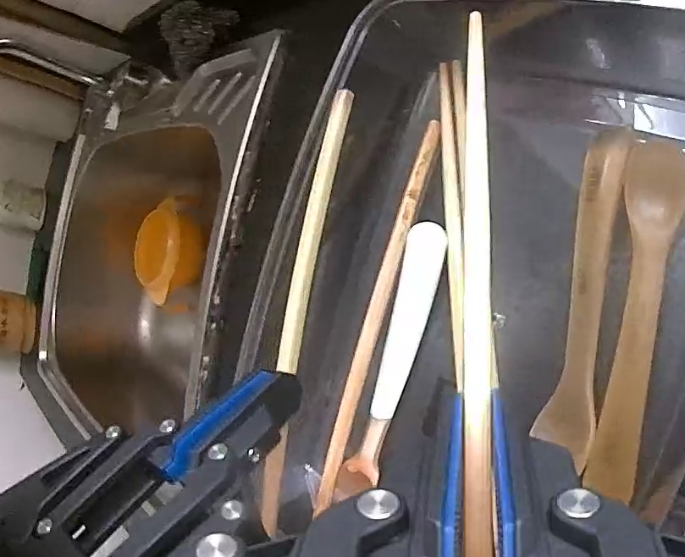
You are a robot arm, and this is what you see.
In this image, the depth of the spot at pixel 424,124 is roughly 25.4 centimeters.
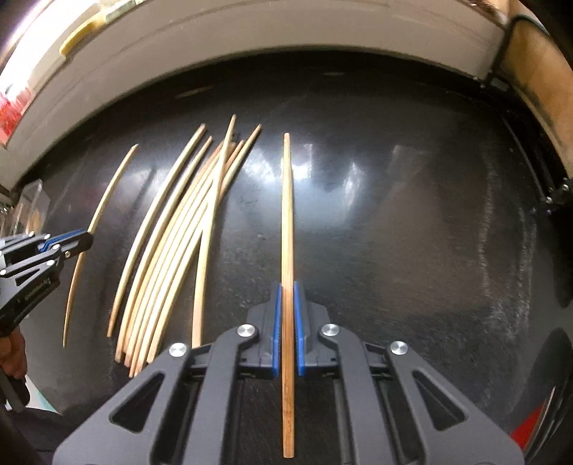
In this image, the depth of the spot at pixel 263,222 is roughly 17.4 centimeters.
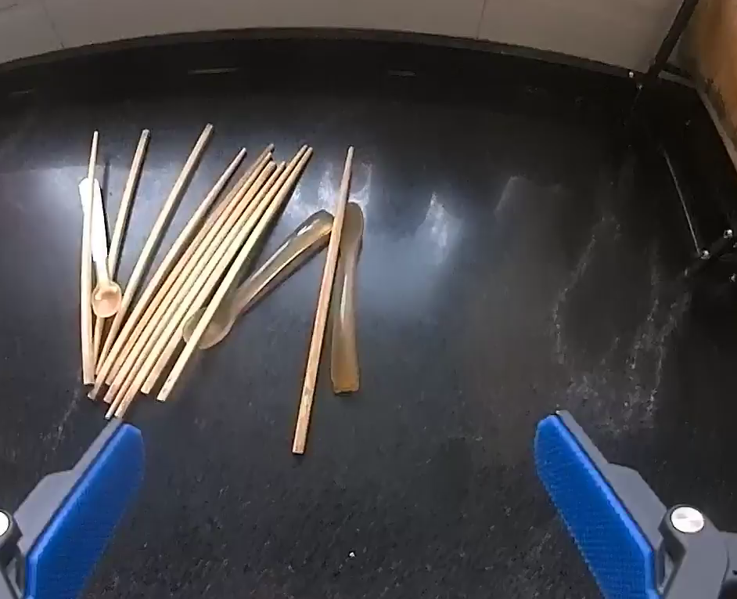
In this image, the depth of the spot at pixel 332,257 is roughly 35.0 centimeters.
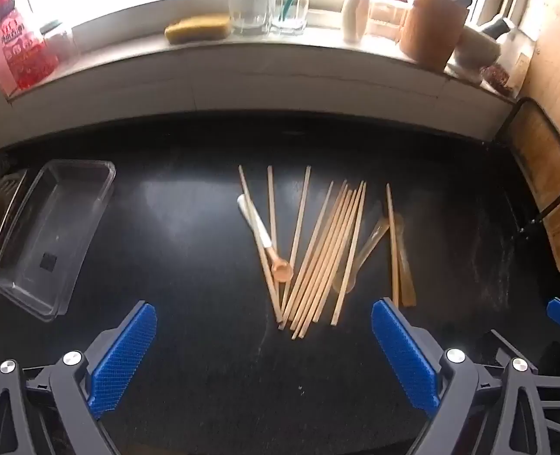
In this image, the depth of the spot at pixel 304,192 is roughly 41.5 centimeters.
